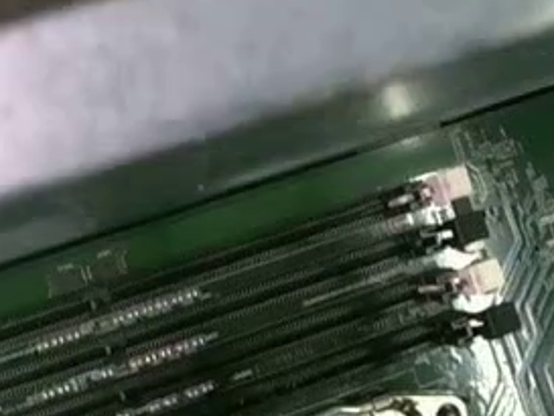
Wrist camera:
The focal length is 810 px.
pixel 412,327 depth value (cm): 18.3
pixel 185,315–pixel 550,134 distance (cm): 9.7
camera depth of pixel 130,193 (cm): 14.0
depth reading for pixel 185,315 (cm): 17.7
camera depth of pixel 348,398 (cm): 18.0
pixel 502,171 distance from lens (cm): 19.2
